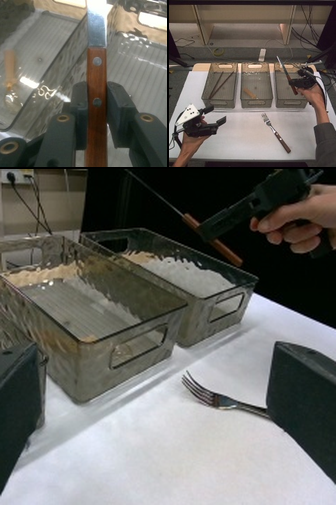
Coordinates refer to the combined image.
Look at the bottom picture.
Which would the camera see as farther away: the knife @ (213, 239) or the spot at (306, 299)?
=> the spot at (306, 299)
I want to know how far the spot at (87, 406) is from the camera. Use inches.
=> 11 in
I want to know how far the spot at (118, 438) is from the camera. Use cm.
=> 27 cm
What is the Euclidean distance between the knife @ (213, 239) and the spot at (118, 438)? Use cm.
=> 27 cm
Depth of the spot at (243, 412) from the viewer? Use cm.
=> 34 cm
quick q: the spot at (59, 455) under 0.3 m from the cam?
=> yep
